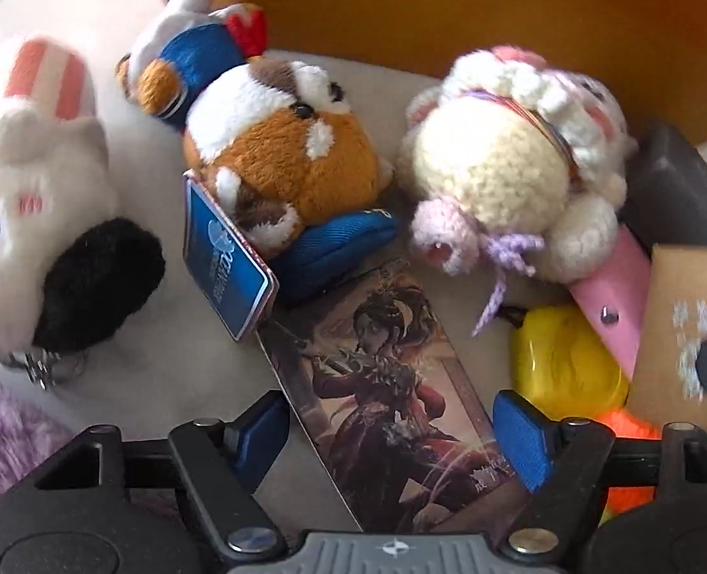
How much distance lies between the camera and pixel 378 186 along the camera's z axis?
0.14 metres

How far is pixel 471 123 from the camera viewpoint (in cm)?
12.9

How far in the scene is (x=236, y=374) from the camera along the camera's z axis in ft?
0.52

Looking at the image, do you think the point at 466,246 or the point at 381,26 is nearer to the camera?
the point at 466,246

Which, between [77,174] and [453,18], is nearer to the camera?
[77,174]

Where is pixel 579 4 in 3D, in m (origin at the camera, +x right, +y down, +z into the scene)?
(0.083, -0.107, 0.142)

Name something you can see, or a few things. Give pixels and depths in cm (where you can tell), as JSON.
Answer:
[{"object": "white plush", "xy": [9, 191], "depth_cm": 10.3}, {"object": "picture card", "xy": [388, 401]}, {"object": "bench", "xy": [136, 371], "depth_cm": 15.3}, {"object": "orange plush", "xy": [290, 154], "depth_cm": 12.5}]

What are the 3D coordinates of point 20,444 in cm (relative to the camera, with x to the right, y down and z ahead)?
(-10.4, 4.8, 11.5)

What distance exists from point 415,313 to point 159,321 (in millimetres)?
88

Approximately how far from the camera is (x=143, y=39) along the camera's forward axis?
0.459ft

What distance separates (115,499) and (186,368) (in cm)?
9.3

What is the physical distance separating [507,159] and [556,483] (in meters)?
0.09

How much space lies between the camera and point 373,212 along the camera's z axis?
0.460ft

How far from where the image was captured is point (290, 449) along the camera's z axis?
0.16 meters

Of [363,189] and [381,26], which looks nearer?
[363,189]

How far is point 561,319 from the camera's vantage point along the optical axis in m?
0.16

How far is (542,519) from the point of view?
62 mm
